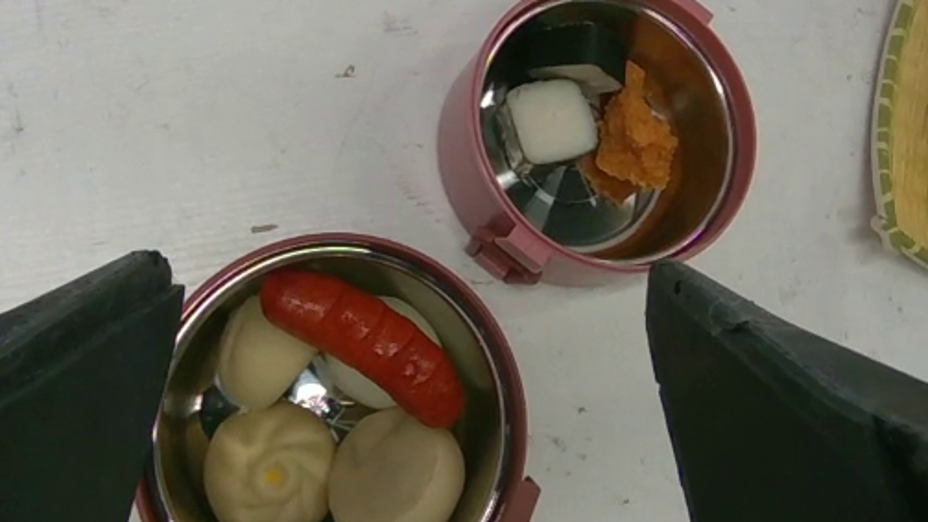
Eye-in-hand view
I want to know how far the white chunk at (550, 109) is from the camera.
a. 40 centimetres
b. 22 centimetres
Answer:
a
the white chunk at (550, 109), width
a. 4 centimetres
b. 2 centimetres
Answer:
a
